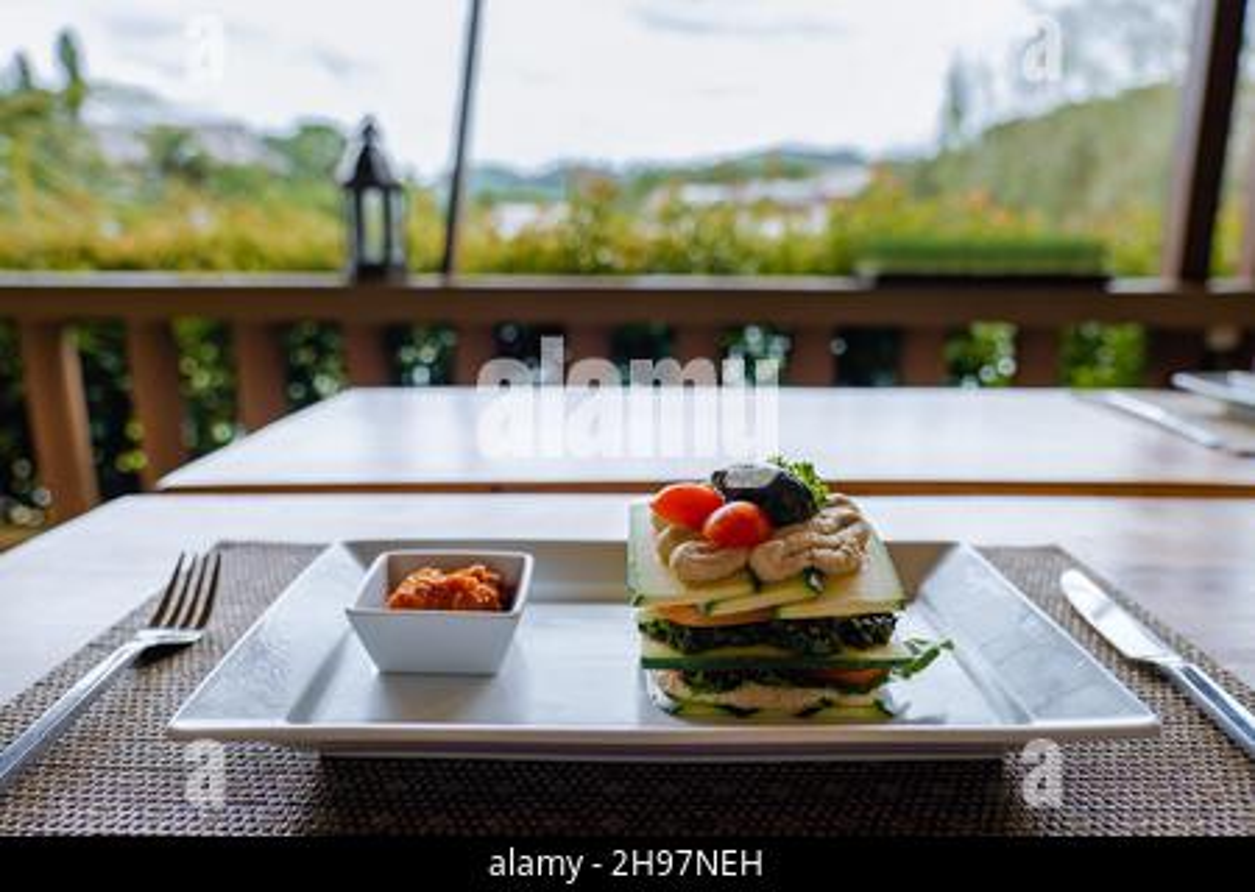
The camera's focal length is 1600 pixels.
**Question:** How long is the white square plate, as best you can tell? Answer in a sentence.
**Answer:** Based on the photo, the length of the white square plate is estimated at 287 mm.

